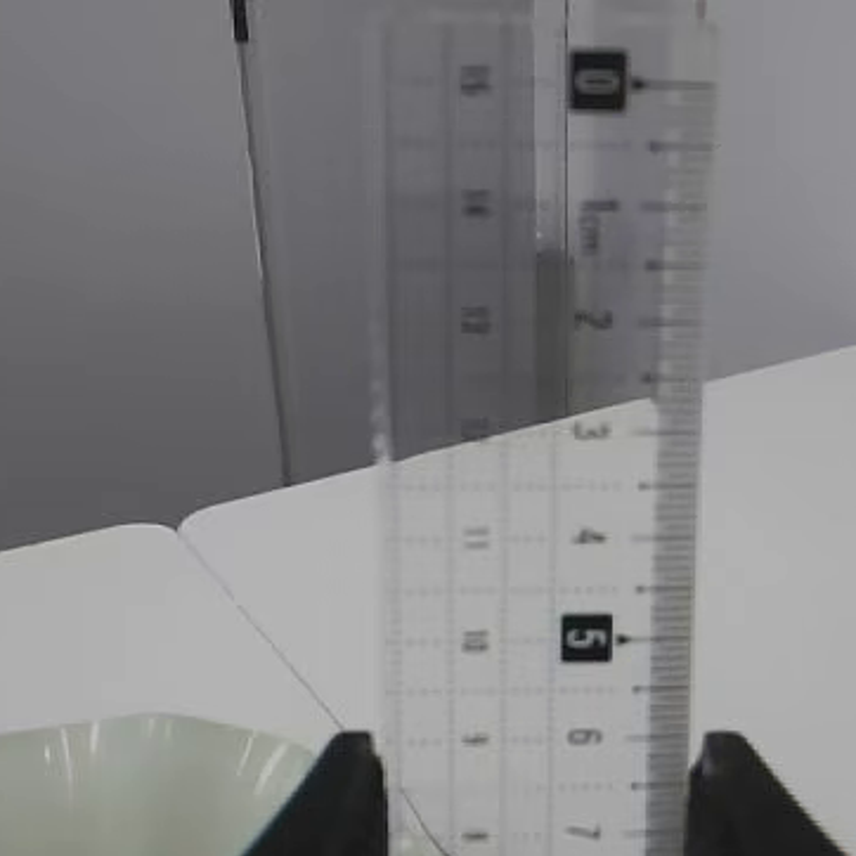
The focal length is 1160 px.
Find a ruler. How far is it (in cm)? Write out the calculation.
Position in the image: (545, 135)
Edge pixels: (386, 567), (694, 567)
Size in pixels = 694 − 386 = 308 px
True size ≈ 2.9 cm
Depth = focal length × true size / size in pixels = 1160 × 2.9 / 308 = 10.9 cm
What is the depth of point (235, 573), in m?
0.642
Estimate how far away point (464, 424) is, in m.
0.108
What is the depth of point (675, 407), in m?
0.108
